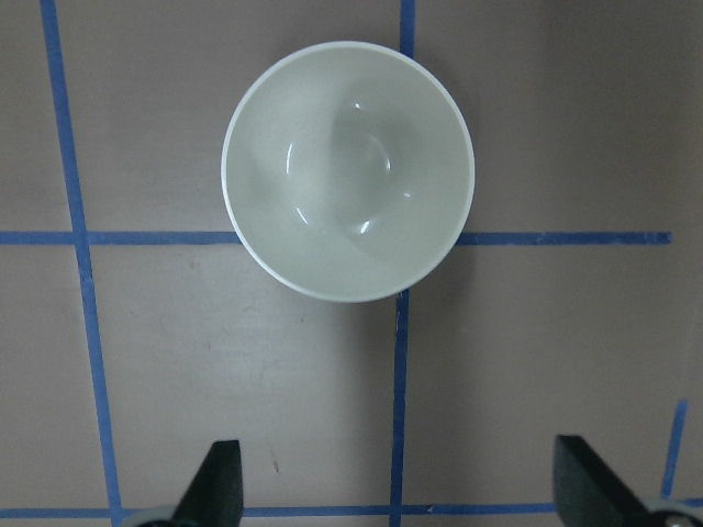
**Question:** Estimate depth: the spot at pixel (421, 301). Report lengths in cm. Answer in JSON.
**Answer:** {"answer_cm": 35.9}

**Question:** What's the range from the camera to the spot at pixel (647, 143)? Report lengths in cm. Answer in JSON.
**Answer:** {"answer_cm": 33.6}

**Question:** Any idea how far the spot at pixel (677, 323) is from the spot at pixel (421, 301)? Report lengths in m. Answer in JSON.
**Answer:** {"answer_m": 0.188}

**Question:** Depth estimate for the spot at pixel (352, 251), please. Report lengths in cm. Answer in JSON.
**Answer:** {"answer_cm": 32.6}

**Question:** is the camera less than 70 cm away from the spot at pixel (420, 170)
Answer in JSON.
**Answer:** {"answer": true}

